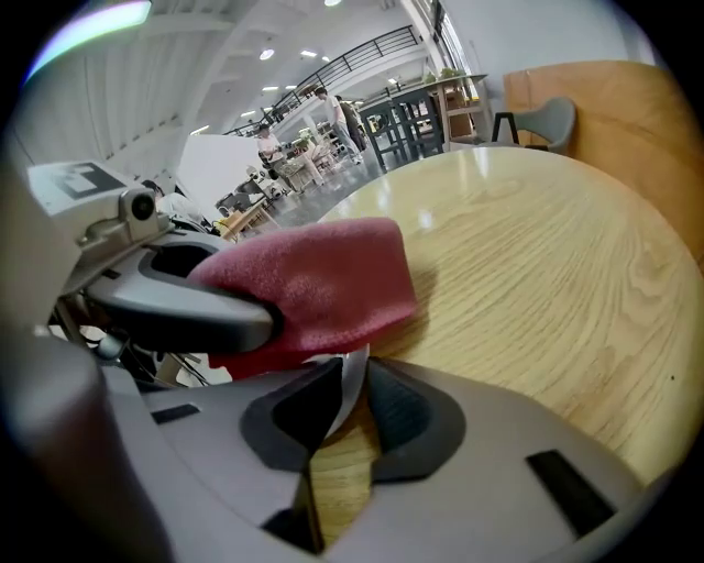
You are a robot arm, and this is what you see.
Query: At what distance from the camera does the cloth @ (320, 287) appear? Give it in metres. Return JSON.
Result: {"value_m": 0.103}
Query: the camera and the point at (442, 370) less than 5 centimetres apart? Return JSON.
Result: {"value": false}
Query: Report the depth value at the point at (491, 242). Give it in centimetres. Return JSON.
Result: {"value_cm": 11.9}
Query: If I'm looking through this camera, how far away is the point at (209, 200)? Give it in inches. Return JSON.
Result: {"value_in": 123.1}
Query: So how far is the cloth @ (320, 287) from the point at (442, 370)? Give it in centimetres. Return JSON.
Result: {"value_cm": 9.2}
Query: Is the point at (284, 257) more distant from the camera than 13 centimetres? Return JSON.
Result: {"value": false}
